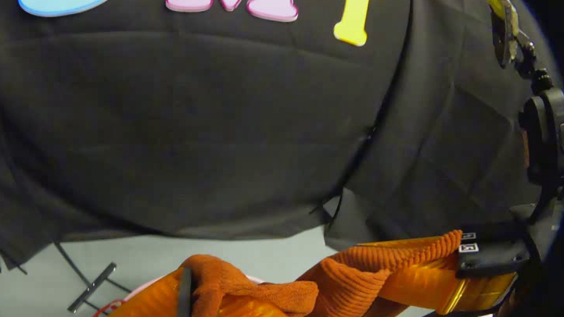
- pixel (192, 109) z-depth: 603 mm
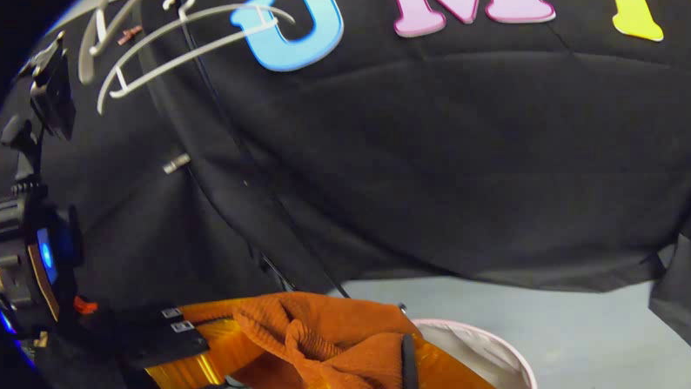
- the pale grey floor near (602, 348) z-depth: 511 mm
